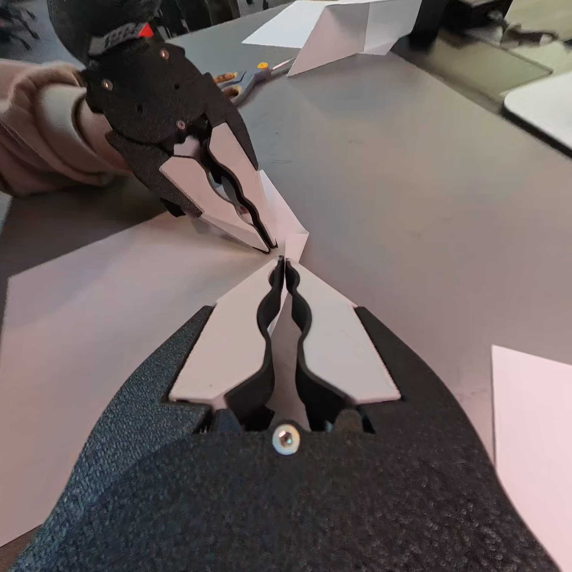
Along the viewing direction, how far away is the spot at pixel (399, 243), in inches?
8.3 in
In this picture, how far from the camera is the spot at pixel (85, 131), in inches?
7.9 in
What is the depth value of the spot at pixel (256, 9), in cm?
258.4 cm
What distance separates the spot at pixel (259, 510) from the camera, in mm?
42 mm
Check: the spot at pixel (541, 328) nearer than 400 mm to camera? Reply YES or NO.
YES
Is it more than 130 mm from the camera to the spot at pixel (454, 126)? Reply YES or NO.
YES
